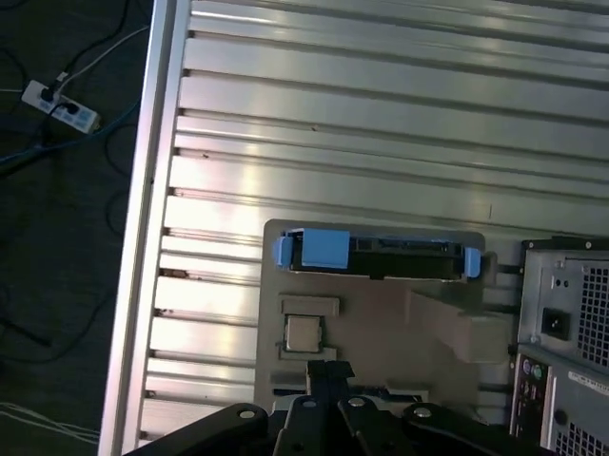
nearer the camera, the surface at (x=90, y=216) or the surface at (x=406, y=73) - the surface at (x=406, y=73)
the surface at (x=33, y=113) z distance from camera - 118 cm
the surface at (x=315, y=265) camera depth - 21 cm
